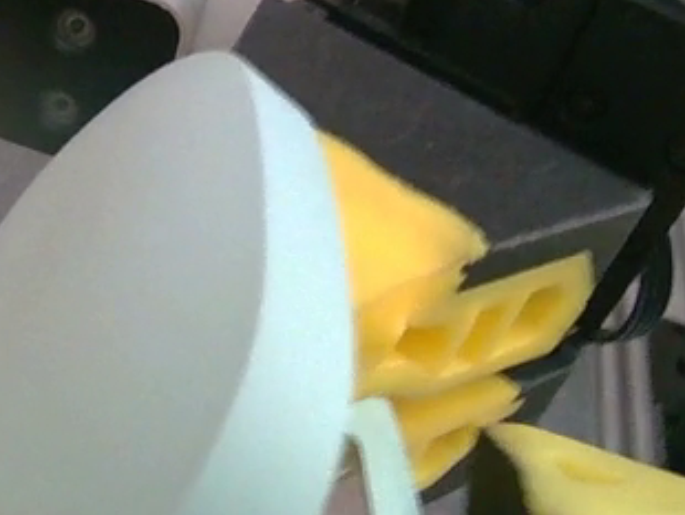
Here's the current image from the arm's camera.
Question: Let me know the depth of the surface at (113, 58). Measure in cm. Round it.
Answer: approx. 16 cm

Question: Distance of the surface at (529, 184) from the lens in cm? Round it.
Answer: approx. 10 cm

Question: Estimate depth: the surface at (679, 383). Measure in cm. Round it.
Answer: approx. 55 cm

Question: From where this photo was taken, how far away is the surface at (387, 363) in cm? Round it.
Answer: approx. 9 cm

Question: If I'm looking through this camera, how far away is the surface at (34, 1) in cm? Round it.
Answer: approx. 15 cm

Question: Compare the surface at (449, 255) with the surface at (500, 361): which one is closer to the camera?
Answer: the surface at (449, 255)

